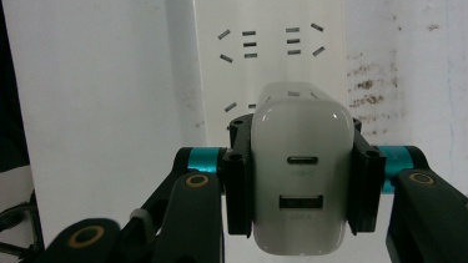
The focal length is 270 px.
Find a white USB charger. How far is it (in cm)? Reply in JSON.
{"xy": [300, 177], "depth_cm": 8.3}
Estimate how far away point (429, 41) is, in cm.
18.5
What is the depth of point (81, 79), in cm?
18.3
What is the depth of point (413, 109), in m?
0.189
